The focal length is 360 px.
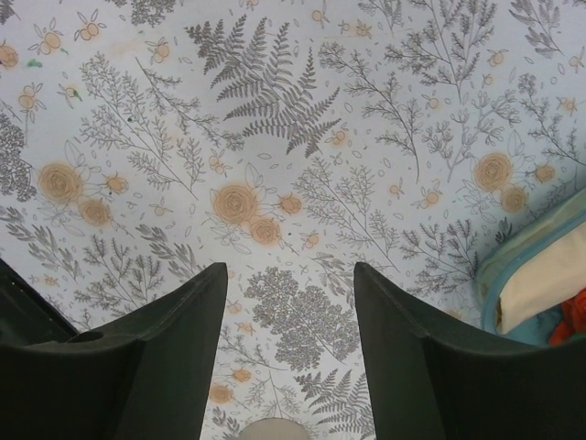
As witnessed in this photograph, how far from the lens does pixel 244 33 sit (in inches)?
12.41

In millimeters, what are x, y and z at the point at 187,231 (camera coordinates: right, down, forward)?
(-110, 8, 371)

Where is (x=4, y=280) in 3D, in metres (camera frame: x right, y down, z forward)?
(-0.312, 0.061, 0.384)

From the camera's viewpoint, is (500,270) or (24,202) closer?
(500,270)

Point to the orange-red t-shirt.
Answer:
(572, 321)

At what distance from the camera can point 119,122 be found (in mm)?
334

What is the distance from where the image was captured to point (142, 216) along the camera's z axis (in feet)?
1.196

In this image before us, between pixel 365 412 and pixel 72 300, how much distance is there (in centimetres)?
37.7

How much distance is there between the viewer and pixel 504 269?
0.320 metres

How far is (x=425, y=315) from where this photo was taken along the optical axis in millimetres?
90

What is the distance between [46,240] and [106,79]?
0.177 m

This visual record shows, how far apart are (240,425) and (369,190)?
13.37 inches

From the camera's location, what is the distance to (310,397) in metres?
0.449

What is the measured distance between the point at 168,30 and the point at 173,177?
13.0cm

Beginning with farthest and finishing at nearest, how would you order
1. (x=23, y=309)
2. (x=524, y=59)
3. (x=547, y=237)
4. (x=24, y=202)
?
(x=23, y=309)
(x=24, y=202)
(x=524, y=59)
(x=547, y=237)

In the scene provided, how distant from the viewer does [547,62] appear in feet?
1.097

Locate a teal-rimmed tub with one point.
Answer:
[494,266]

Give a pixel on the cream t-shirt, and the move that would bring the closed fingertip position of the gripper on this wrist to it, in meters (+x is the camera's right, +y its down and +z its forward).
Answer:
(549, 276), offset (0.241, 0.030, 0.184)

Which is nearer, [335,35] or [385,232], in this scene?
[335,35]

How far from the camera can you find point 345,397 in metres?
0.451
